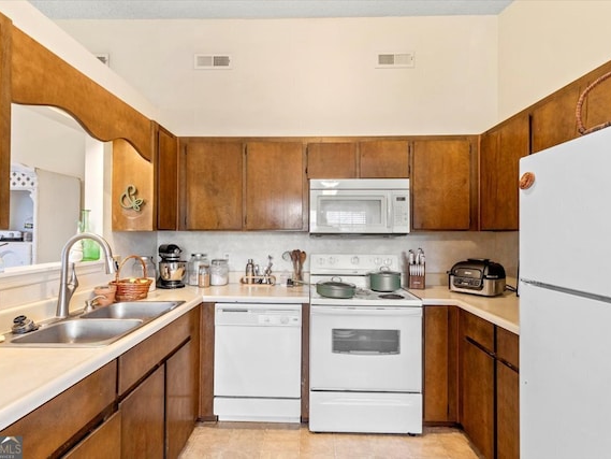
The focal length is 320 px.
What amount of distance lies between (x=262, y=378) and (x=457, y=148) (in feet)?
7.77

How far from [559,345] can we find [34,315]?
7.47 ft

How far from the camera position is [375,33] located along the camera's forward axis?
2.99 m

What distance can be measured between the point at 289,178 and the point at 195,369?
5.29 feet

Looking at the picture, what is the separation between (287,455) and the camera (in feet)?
6.72

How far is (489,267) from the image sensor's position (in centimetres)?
238

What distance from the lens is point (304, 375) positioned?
2333mm

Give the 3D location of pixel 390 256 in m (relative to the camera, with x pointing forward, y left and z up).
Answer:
(2.90, -0.75, -0.24)

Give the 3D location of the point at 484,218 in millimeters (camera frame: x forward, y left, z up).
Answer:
(2576, -1401, 84)

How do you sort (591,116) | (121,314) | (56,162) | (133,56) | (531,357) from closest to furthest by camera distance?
(531,357) < (591,116) < (121,314) < (56,162) < (133,56)

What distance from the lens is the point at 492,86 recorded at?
3.00 meters

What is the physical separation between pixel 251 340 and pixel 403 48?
2841 mm

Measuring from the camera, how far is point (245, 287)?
2.75 metres

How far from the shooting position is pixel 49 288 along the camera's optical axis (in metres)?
1.75

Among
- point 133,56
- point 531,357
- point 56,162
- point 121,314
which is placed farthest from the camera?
point 133,56

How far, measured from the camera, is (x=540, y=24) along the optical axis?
2.45 m

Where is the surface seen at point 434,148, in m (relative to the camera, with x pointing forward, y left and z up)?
(2.72, -1.06, 0.67)

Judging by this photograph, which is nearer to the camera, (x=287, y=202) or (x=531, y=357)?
(x=531, y=357)

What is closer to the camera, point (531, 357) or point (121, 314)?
point (531, 357)

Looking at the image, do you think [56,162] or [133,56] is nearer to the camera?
[56,162]

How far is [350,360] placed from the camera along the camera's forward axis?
7.48 feet

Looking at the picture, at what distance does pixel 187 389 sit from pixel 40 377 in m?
1.29

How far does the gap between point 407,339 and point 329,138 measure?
1.68 m
